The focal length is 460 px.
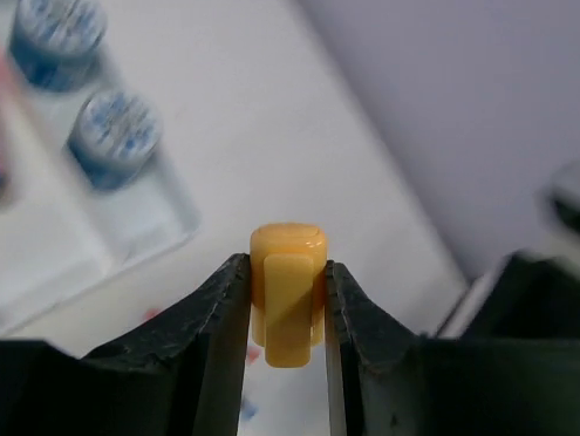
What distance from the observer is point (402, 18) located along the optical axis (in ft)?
2.11

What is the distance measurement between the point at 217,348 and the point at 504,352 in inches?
2.64

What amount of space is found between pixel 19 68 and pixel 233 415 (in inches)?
16.67

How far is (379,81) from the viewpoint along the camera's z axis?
0.70 meters

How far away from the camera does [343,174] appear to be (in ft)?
2.27

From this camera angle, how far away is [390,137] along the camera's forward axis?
0.73 meters

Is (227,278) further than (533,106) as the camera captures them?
No

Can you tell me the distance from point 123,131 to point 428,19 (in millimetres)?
448

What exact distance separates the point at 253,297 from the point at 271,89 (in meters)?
0.56

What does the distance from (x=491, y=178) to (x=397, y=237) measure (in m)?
0.16

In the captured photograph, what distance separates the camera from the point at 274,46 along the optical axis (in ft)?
2.34

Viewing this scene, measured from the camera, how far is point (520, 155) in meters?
0.62

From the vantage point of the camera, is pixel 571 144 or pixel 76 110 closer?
pixel 76 110

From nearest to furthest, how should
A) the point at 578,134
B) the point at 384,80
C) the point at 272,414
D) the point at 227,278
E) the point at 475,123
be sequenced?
the point at 227,278, the point at 272,414, the point at 578,134, the point at 475,123, the point at 384,80

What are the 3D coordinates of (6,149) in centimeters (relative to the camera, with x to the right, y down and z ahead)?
(-24.2, -5.9, 39.8)

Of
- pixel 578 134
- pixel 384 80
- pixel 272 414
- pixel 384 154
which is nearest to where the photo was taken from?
pixel 272 414

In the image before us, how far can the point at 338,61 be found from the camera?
2.401ft

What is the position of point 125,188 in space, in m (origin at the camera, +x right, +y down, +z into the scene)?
(-0.161, -0.029, 0.457)

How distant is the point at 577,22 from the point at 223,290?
0.60 metres

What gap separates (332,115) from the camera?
28.96 inches

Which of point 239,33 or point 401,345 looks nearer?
point 401,345

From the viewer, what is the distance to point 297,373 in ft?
1.62

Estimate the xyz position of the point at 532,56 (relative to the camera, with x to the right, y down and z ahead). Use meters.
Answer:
(0.306, -0.204, 0.567)
